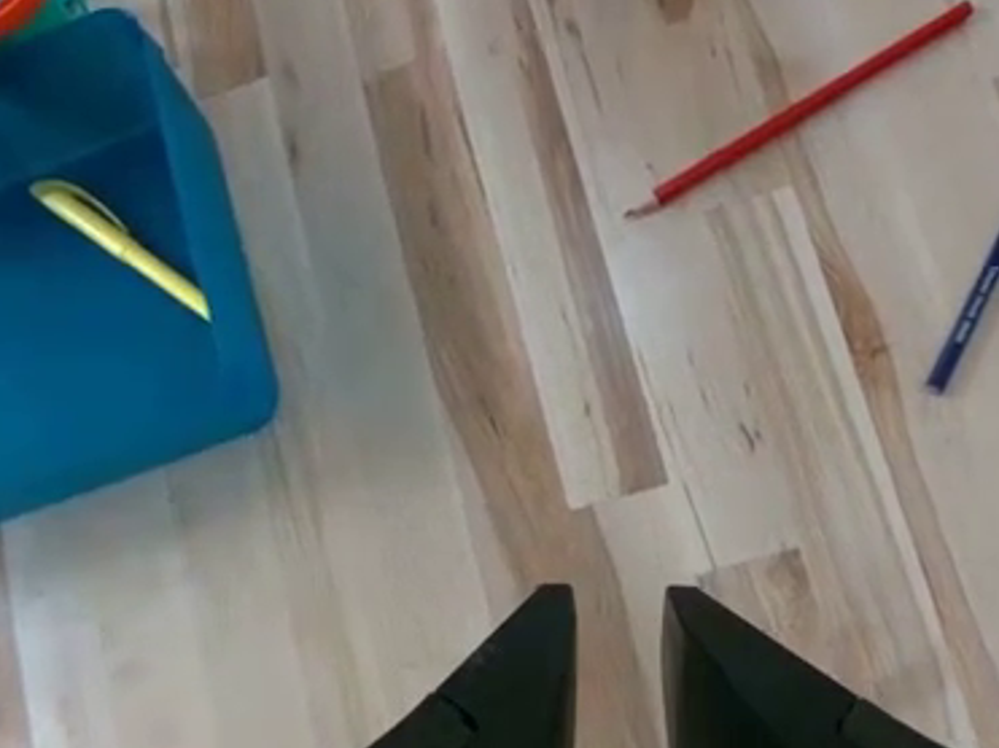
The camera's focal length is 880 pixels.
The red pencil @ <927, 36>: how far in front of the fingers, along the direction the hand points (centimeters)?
Roughly 33.4 centimeters ahead of the tips.
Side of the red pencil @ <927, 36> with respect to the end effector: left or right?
That's right.
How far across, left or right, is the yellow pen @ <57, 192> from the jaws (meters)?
That's 0.255 meters to the left.
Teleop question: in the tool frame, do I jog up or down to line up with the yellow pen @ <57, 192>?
Move up.
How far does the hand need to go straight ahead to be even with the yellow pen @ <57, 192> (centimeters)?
It's 35.1 centimeters.
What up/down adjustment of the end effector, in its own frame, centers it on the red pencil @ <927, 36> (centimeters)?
It's 10.9 centimeters up in the gripper's frame.
